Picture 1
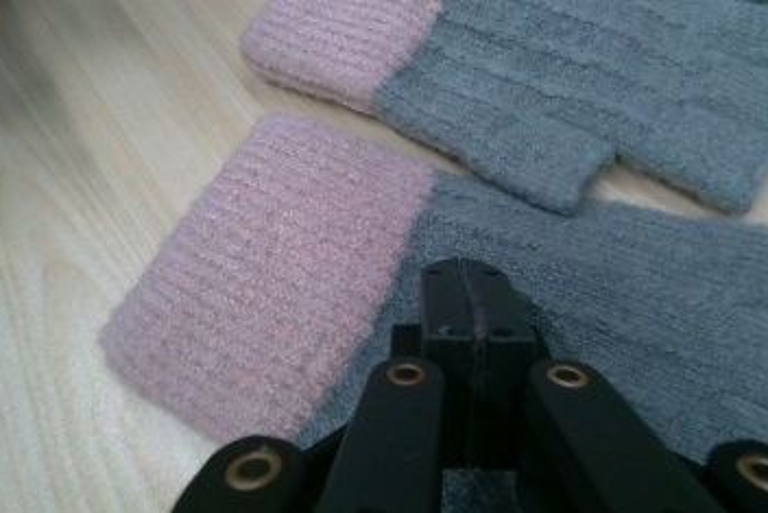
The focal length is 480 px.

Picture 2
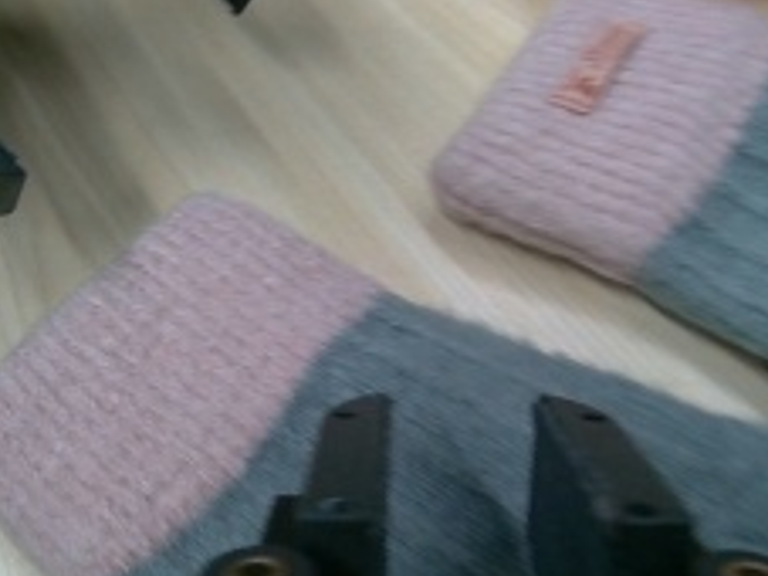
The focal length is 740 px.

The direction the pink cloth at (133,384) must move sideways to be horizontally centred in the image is right.
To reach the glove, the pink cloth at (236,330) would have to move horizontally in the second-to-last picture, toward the right.
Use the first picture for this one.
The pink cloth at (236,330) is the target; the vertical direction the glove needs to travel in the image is down.
